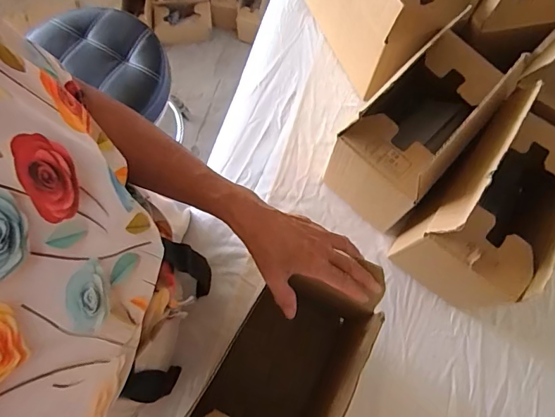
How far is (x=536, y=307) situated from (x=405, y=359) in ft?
0.72

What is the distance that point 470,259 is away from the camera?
50.7 cm

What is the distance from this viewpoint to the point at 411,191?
529 mm

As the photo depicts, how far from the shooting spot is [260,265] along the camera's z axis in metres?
0.41

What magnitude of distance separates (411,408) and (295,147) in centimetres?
43.7

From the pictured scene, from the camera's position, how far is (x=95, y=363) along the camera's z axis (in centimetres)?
25.8

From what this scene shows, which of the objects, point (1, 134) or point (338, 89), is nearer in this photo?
point (1, 134)

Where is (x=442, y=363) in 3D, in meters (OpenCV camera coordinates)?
(0.247, 0.231, 0.647)

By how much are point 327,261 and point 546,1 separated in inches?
19.67

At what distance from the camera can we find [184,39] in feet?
4.82

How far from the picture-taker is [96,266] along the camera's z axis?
0.911 ft

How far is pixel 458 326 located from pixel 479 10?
1.478 feet

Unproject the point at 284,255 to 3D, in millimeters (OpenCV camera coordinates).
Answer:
(6, 44, 405)

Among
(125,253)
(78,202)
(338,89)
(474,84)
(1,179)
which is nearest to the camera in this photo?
(1,179)

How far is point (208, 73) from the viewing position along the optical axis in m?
1.51

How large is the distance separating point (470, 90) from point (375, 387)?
0.44m

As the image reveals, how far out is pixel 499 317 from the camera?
66.5 centimetres

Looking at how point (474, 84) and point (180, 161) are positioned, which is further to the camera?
point (474, 84)

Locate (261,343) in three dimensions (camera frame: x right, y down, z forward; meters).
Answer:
(-0.024, 0.205, 0.660)

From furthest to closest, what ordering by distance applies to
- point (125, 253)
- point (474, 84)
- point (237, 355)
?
point (237, 355) > point (474, 84) > point (125, 253)

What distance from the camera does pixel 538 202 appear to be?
0.72m

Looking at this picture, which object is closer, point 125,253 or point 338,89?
point 125,253

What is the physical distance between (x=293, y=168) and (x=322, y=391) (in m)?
0.35
